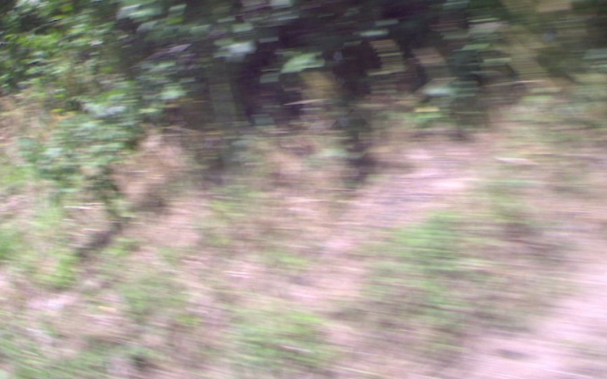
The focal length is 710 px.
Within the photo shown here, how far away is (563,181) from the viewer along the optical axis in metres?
2.68

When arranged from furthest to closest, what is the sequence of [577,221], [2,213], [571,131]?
1. [2,213]
2. [571,131]
3. [577,221]

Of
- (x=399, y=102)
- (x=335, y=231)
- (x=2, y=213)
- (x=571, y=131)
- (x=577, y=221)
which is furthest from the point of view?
(x=2, y=213)

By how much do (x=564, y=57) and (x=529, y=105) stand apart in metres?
0.25

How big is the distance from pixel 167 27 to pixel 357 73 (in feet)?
3.71

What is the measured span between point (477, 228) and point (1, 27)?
5.45 m

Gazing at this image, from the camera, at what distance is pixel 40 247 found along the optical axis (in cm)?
381

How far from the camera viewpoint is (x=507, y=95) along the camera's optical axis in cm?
335

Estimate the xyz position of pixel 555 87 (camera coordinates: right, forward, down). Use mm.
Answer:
(1124, 3190, -439)

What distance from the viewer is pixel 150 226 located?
12.0 feet

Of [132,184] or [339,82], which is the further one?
[132,184]

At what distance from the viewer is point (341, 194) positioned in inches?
127

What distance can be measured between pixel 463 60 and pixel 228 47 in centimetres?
113

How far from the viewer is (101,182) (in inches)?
147

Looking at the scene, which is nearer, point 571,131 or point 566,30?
point 571,131

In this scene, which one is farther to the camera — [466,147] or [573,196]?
[466,147]

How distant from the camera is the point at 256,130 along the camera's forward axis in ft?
12.0

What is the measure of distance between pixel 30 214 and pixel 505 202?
9.59 ft

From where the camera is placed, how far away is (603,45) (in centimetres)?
319

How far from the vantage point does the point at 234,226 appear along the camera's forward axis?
3.23 m

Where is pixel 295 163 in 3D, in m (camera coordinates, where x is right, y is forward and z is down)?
(-0.04, 3.53, -0.13)

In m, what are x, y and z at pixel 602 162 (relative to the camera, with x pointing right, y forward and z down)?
(1.10, 2.66, -0.10)

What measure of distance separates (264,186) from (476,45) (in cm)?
119
